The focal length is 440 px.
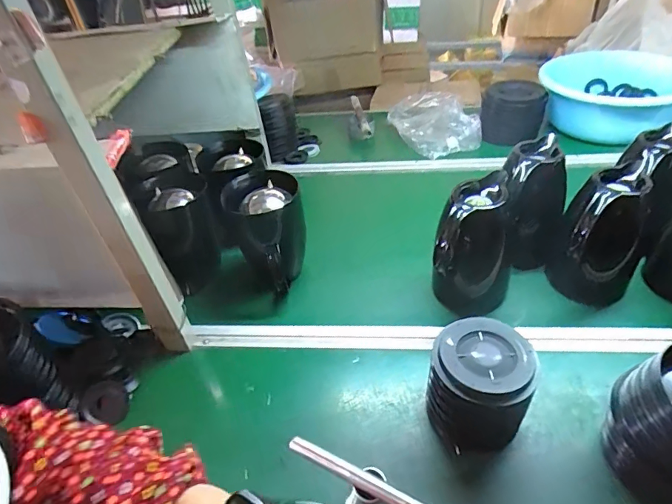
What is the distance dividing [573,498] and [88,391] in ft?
2.12

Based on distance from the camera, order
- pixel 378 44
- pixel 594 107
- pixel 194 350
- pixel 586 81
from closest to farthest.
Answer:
pixel 194 350 < pixel 594 107 < pixel 586 81 < pixel 378 44

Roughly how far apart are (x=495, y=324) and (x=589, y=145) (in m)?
0.84

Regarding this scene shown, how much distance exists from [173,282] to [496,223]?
510 millimetres

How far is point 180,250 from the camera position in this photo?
0.85m

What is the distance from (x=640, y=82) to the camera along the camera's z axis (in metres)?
1.21

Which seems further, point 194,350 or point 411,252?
point 411,252

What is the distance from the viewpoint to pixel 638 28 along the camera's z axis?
1662 millimetres

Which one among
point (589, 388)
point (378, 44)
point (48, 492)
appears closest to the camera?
point (48, 492)

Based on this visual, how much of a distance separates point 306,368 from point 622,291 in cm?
53.9

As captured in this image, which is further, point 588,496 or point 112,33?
point 112,33

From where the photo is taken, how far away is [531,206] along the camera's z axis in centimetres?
74.8

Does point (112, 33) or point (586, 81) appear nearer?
point (112, 33)

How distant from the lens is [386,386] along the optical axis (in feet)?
2.04

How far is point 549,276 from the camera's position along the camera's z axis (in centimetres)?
78.3

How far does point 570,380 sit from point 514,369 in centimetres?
17.9

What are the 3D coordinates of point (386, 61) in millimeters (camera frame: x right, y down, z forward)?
(215, -801, 1829)

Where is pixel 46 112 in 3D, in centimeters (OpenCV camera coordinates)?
(-30.0, -14.5, 46.6)

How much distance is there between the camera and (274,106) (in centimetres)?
107.2

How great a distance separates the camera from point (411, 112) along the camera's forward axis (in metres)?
1.28

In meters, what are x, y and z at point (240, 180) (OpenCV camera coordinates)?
(-0.163, -0.122, 0.758)

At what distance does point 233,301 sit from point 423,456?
41.7cm

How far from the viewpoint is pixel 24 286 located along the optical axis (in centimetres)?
70.3
